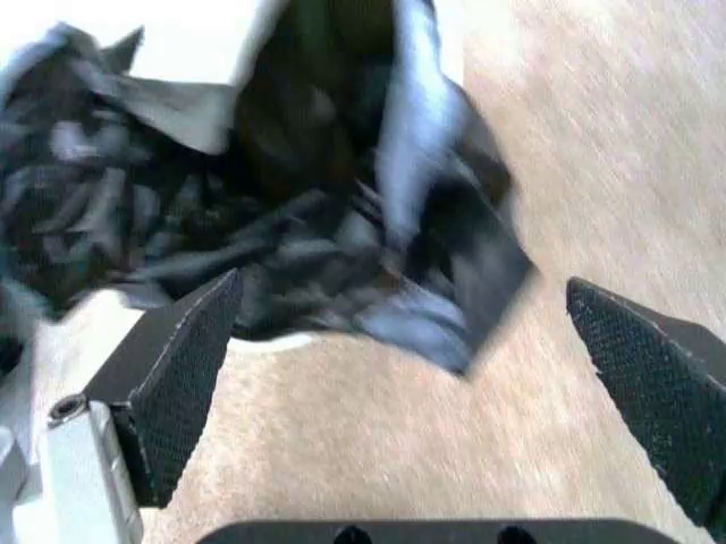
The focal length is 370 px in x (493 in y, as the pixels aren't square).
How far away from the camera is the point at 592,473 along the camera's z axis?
0.38 meters

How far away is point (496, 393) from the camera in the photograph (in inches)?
16.85

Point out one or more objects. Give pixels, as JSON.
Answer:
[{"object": "garbage bag", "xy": [319, 217]}, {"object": "trash bin", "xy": [193, 47]}]

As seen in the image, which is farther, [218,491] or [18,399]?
[18,399]

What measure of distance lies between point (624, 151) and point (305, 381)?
44.6 centimetres

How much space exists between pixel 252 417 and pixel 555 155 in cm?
47.8

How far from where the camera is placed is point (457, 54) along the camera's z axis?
507mm

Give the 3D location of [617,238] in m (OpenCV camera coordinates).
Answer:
(0.291, -0.031, 0.407)

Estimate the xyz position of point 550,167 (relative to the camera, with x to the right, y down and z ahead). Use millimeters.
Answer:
(235, -98, 444)

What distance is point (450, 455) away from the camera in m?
0.44

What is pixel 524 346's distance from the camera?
424mm

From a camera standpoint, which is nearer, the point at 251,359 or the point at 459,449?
the point at 459,449

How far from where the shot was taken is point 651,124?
409mm

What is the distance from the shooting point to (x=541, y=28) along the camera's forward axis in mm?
467

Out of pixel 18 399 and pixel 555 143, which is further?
pixel 18 399

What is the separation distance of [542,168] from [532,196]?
2.9 cm

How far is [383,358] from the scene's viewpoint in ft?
1.57

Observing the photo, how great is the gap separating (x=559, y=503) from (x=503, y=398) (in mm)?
97
